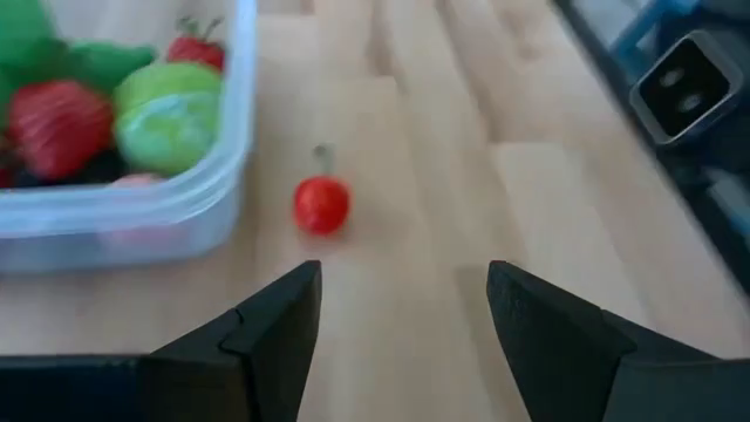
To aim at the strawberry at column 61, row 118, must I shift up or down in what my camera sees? It has to go up to point at the strawberry at column 61, row 118.
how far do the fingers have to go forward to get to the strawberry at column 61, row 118 Around 4.9 cm forward.
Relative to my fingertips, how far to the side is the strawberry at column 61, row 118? Just about 13.0 cm left.
